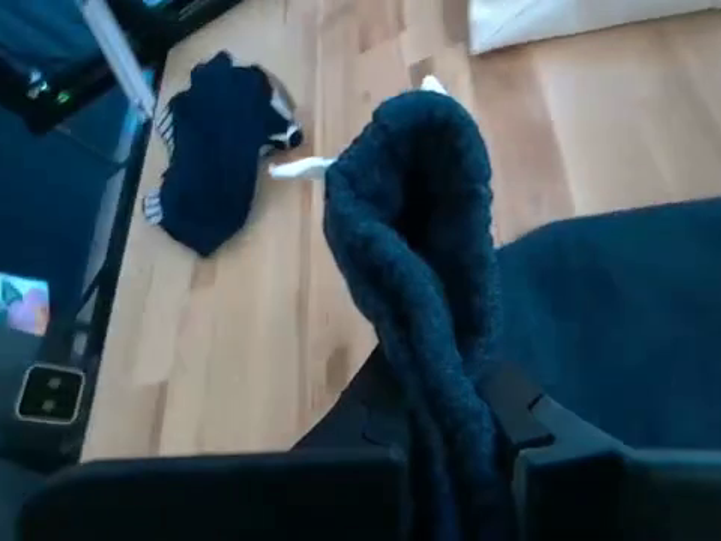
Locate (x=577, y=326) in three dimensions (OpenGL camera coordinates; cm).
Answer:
(9.6, -2.5, -20.9)

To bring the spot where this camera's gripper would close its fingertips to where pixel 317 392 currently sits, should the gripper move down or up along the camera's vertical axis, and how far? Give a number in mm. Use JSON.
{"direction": "down", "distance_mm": 56}

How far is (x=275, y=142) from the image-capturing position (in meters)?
0.390

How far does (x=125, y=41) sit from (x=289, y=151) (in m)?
0.310

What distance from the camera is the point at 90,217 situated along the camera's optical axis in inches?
95.06

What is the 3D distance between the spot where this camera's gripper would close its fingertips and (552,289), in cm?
13.4

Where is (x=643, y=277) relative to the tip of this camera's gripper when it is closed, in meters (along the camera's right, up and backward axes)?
(0.105, 0.016, -0.095)

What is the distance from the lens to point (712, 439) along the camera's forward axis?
6.60 inches

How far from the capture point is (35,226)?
7.196 ft

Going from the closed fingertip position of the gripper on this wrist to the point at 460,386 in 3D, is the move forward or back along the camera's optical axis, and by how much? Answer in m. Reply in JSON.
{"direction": "back", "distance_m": 0.033}

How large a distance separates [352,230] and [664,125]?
233 mm

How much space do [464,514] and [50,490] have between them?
0.182 ft

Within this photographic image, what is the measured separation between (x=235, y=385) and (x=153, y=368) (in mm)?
94

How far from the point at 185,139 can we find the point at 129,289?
0.517 feet

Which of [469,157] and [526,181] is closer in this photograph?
[469,157]

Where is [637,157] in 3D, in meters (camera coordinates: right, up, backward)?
(0.144, 0.059, -0.245)

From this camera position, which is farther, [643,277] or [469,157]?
[643,277]

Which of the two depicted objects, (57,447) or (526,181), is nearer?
(526,181)

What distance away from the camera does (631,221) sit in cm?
21.5

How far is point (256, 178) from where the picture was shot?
1.363 feet

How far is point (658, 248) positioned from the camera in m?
0.205

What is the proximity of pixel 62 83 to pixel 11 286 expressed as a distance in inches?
64.74

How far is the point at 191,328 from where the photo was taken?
0.388 m

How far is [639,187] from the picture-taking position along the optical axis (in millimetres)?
238

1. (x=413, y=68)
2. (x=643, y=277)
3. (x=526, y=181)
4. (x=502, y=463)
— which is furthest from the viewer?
(x=413, y=68)

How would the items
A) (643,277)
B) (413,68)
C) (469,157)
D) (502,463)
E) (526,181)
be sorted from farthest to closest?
(413,68), (526,181), (643,277), (469,157), (502,463)

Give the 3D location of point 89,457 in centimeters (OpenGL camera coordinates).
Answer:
(-21.3, -14.8, -39.5)
